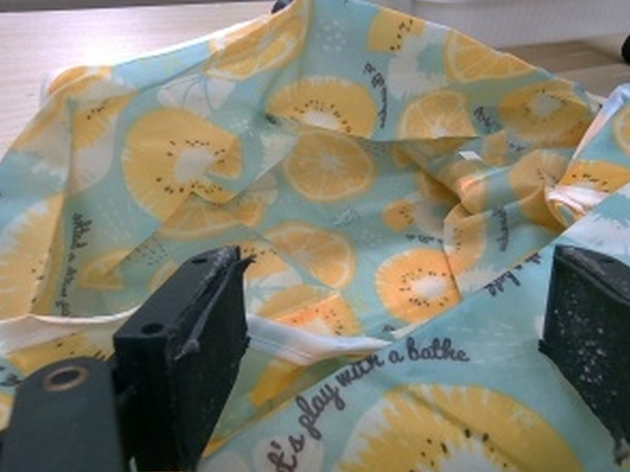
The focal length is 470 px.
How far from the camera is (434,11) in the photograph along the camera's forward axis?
0.293 meters

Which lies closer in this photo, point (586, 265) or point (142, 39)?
point (586, 265)

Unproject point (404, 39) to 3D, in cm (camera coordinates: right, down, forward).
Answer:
(3.6, -7.8, 18.2)

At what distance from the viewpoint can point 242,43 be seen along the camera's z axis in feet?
0.538

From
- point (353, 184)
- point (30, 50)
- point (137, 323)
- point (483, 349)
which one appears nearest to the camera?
point (137, 323)

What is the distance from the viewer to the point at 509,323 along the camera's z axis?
0.340 ft

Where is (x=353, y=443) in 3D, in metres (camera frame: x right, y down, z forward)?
(0.007, 0.037, 0.082)

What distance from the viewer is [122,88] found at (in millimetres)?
152

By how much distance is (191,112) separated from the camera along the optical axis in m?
0.180

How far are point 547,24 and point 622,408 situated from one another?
0.348 meters

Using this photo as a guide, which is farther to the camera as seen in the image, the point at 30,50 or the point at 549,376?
the point at 30,50

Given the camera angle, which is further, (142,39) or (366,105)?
(142,39)

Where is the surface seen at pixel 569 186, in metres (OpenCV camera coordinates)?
(0.107, -0.021, 0.185)

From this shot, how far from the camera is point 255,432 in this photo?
3.36 inches

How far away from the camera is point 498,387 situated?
0.092 m

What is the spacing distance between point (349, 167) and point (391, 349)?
0.487ft

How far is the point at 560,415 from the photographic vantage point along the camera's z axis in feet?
0.272

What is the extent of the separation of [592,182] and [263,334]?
155 mm

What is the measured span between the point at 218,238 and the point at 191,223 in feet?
0.042

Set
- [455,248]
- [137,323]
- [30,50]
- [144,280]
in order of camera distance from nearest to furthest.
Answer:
[137,323], [144,280], [455,248], [30,50]

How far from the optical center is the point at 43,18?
0.461 metres

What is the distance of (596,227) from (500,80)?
0.109 metres

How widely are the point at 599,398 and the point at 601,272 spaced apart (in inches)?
0.86
